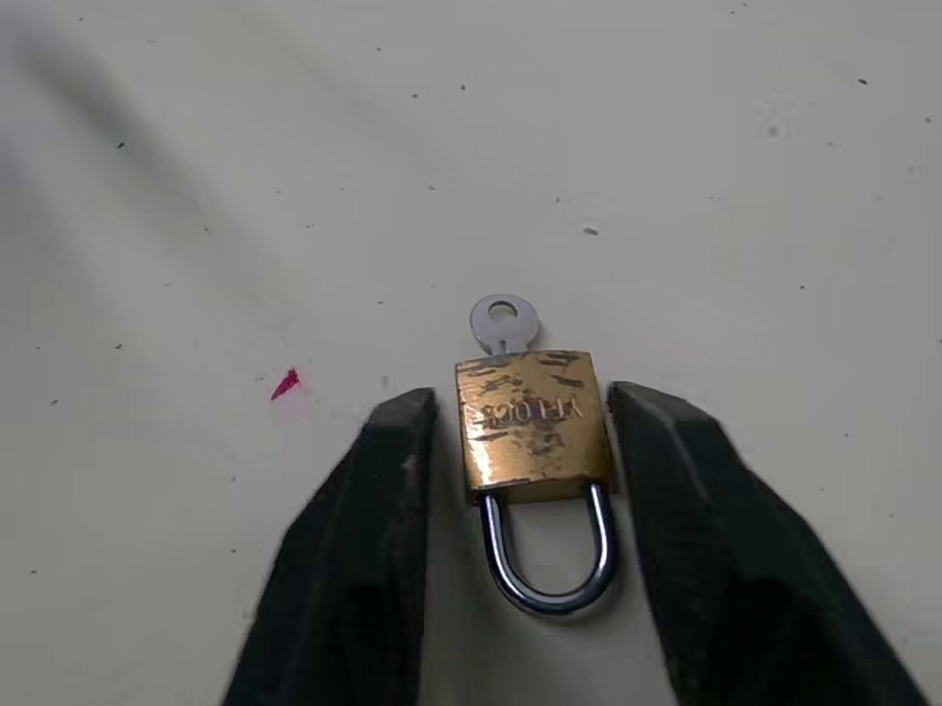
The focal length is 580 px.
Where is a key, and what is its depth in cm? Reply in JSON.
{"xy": [501, 322], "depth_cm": 11.5}
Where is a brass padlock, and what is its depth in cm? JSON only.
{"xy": [530, 419], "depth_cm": 9.8}
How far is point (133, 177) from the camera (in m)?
0.14
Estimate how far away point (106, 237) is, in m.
0.13
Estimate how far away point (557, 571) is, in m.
0.09
